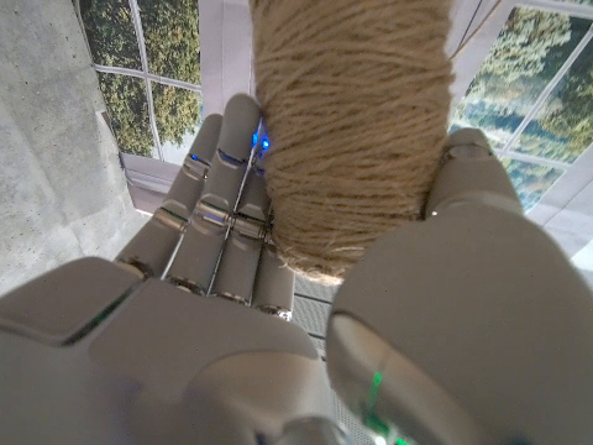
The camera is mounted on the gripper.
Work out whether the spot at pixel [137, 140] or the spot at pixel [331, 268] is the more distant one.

the spot at pixel [137, 140]

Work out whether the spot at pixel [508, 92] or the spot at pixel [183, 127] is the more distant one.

the spot at pixel [183, 127]

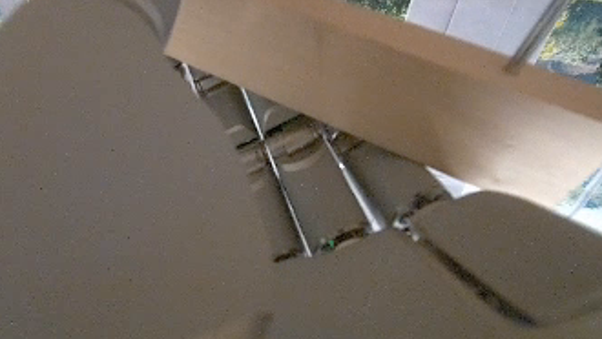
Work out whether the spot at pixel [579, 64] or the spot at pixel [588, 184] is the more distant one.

the spot at pixel [588, 184]

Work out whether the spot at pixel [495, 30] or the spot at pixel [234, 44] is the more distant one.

the spot at pixel [495, 30]

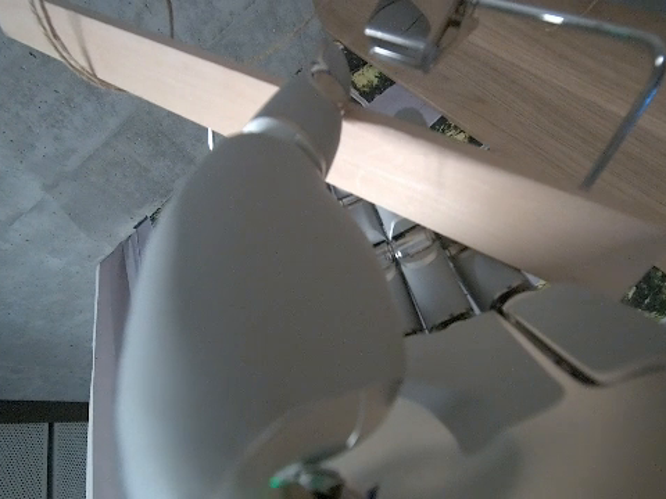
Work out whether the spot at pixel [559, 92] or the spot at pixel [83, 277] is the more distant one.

the spot at pixel [83, 277]

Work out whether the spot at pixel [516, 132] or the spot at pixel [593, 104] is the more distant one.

the spot at pixel [516, 132]

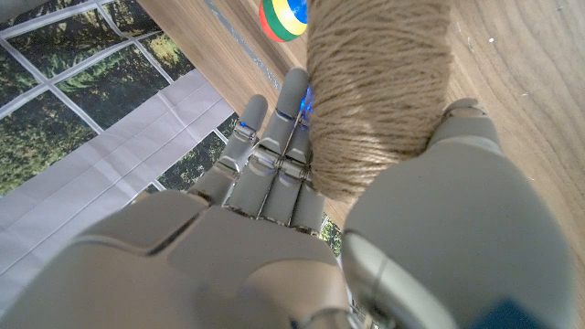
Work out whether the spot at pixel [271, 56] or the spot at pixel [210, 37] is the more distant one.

the spot at pixel [210, 37]

